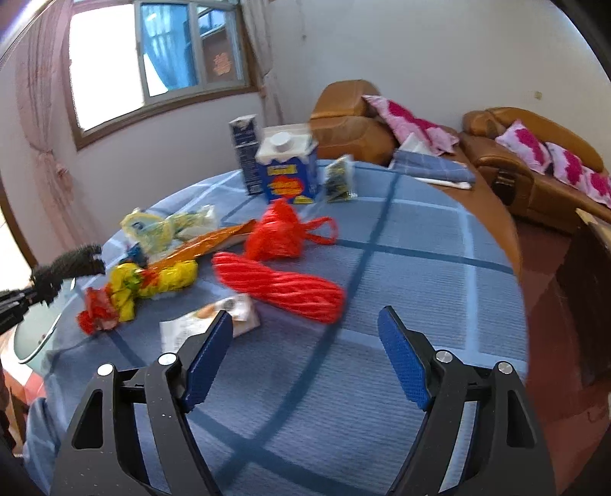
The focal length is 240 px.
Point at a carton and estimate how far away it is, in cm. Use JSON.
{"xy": [287, 166], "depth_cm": 30.9}
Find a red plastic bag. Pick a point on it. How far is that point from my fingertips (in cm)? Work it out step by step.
Where the fingertips would meet: pixel (304, 315), depth ≈ 12.9 cm
Red plastic bag: pixel (278, 235), depth ≈ 22.0 cm
Forward = object depth − fingertip depth = 22.0 − 12.9 = 9.1 cm
Right of the fingertips ≈ -2.3 cm
Down from the fingertips ≈ -5.1 cm
Total distance = √(forward² + right² + down²) = √(9.1² + (-2.3)² + (-5.1)²) = 10.7 cm
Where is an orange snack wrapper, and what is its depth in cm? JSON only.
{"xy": [204, 243], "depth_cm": 24.9}
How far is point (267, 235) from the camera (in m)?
0.223
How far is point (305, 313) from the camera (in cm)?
16.5
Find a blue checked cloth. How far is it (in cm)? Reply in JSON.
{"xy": [408, 162], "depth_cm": 93.8}
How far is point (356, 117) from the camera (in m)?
1.039
